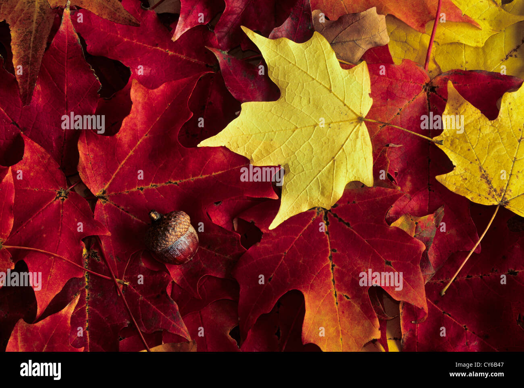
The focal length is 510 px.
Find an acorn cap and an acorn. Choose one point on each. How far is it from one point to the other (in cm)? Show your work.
Acorn cap: pixel (166, 229), depth ≈ 20.3 cm
Acorn: pixel (172, 237), depth ≈ 20.4 cm
Offset across the image ≈ 0.4 cm
Depth offset = 20.4 - 20.3 = 0.1 cm
Straight-line distance = √(offset across the image² + depth offset²) = √(0.4² + 0.1²) = 0.4 cm
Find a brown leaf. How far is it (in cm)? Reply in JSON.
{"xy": [353, 33], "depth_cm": 21.7}
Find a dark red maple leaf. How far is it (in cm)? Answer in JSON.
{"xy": [163, 181], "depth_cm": 20.9}
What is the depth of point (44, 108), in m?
0.21
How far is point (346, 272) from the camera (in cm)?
21.2
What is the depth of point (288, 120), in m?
0.20
